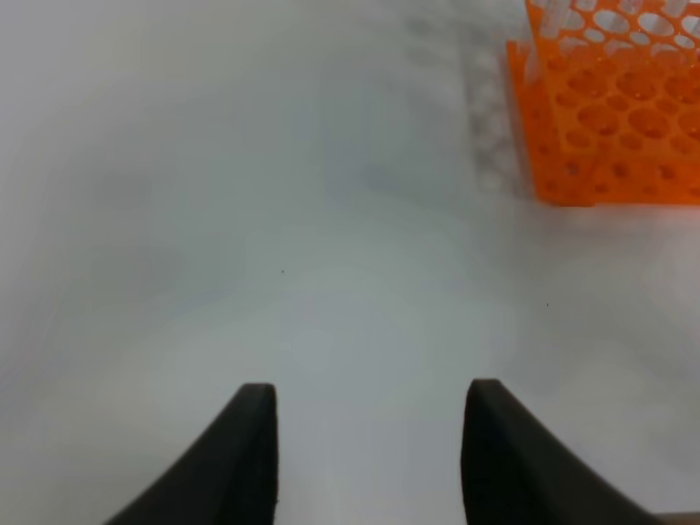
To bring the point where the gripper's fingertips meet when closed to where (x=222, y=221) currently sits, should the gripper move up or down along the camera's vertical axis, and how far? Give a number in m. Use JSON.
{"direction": "up", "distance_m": 0.061}

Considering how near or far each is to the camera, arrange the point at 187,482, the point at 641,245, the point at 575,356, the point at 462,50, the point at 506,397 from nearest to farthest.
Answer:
the point at 187,482 < the point at 506,397 < the point at 575,356 < the point at 641,245 < the point at 462,50

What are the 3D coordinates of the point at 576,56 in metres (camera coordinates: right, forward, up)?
(0.171, 0.519, 0.162)

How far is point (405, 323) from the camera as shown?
431 mm

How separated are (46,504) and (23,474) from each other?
0.022 meters

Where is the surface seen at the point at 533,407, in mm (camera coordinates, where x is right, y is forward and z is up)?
(109, 409, -87)

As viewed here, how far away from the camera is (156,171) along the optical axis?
0.474 metres

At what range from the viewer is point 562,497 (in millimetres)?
83

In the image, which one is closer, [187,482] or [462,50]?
[187,482]

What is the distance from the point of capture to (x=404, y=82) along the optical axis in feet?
1.820

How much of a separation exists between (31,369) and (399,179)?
0.904ft

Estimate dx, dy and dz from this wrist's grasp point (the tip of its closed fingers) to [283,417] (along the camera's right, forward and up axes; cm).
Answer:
(-4.5, 26.3, -5.8)

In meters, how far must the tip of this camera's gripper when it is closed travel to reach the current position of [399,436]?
0.275

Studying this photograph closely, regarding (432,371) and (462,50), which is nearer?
(432,371)

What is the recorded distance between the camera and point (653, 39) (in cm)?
52.8

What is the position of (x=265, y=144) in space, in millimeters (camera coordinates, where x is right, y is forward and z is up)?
(-68, 500, 91)

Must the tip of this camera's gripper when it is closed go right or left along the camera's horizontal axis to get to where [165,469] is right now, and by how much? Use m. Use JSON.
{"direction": "left", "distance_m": 0.106}

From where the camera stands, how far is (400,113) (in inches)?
21.05

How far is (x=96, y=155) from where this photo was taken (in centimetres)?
47.6

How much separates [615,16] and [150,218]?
15.39 inches

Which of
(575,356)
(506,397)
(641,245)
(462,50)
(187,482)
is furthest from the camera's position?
(462,50)

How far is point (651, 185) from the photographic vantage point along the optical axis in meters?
0.495

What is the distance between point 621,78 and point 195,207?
32.8 cm

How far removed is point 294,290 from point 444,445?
5.33 inches

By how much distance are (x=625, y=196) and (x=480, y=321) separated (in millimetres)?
160

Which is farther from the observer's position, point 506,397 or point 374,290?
point 374,290

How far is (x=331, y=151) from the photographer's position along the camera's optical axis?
504 millimetres
